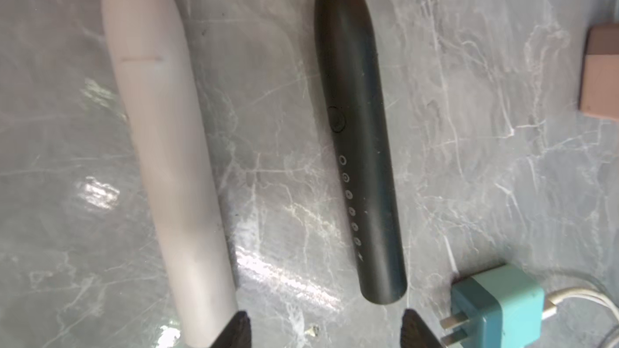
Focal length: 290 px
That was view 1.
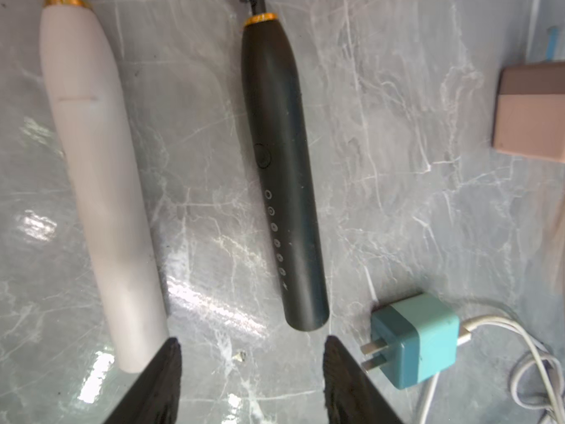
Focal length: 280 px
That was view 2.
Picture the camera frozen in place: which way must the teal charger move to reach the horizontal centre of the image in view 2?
left
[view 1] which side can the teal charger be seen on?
right
